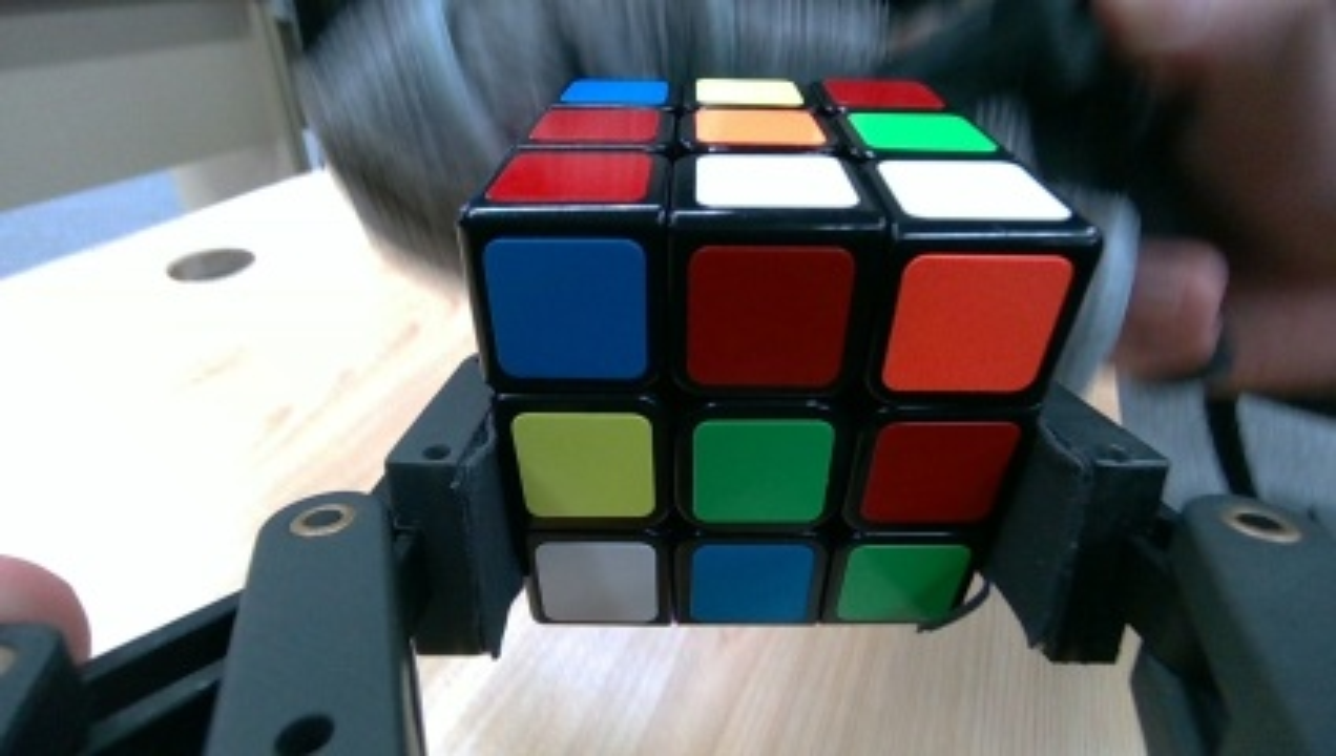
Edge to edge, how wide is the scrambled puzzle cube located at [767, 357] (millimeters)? It's about 65 millimeters across.
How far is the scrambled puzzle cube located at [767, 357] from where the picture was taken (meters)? Close to 0.08 meters.
